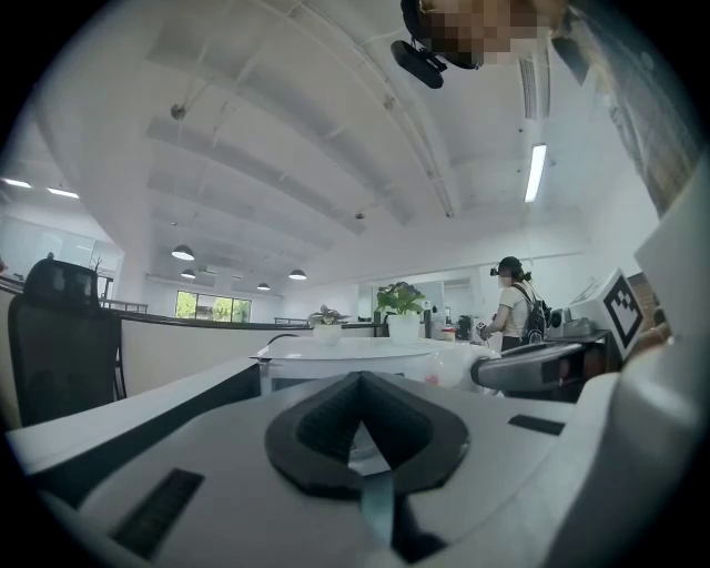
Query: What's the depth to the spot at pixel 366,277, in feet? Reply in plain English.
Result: Depth: 14.7 ft.
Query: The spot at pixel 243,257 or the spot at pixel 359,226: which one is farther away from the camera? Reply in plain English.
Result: I'd go with the spot at pixel 243,257.
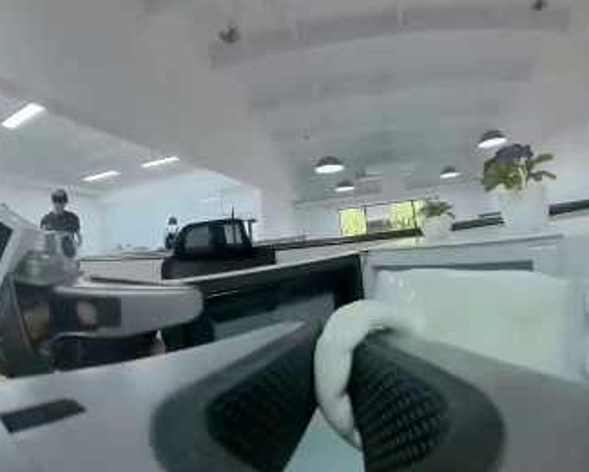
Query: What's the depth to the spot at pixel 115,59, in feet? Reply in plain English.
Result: Depth: 7.4 ft.
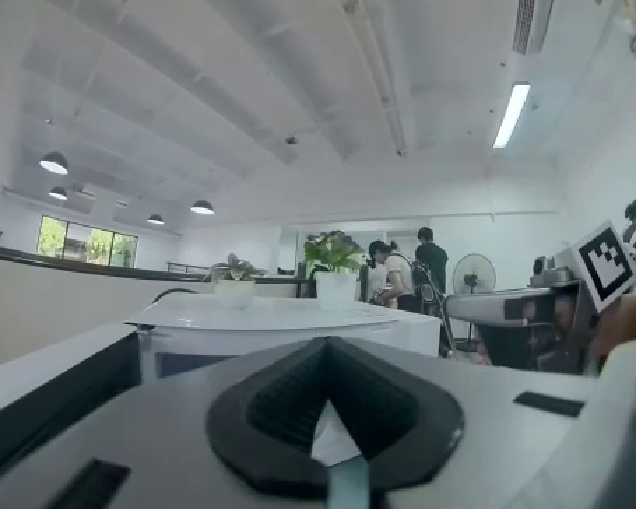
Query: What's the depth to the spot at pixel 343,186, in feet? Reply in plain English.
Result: Depth: 13.0 ft.
